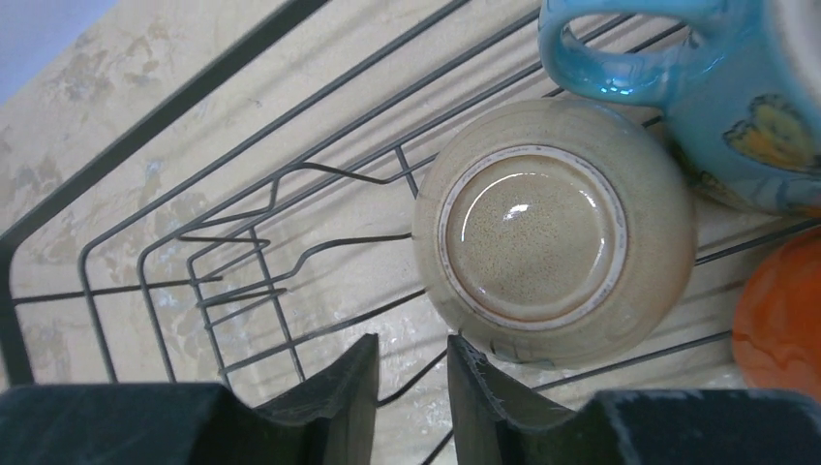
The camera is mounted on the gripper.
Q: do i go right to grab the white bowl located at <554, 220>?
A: yes
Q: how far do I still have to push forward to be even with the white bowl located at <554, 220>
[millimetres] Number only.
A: 14
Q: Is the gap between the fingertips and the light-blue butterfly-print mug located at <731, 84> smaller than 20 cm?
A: yes
